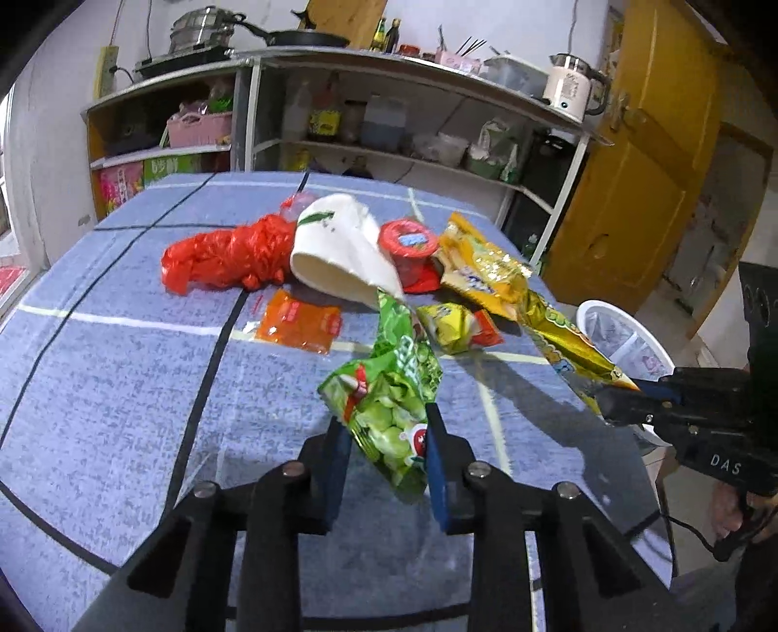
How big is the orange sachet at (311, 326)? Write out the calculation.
Real size: about 5.1 cm
Opposite edges: (264, 312), (338, 334)
Size in pixels = sqrt((338 - 264)^2 + (334 - 312)^2) = 77 px
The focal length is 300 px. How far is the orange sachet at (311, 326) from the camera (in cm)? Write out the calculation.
Distance from the camera = focal length * real size / size in pixels = 300 * 5.1 / 77 = 19.9 cm
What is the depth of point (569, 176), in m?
0.728
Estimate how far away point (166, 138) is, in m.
0.599
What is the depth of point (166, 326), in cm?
16.2
